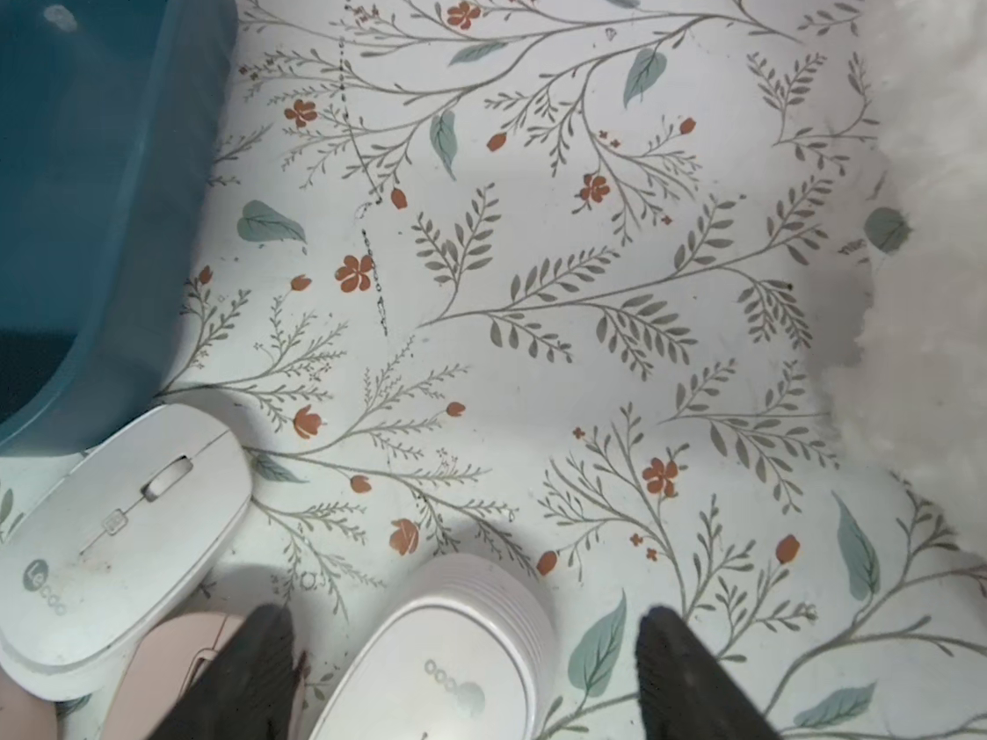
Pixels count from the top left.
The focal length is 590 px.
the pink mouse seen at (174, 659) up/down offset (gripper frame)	down by 9 cm
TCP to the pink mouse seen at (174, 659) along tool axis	6 cm
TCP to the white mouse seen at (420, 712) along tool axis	5 cm
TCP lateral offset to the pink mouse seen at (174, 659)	left by 9 cm
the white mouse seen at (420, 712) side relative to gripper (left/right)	left
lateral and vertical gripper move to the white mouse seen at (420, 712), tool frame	left by 1 cm / down by 9 cm
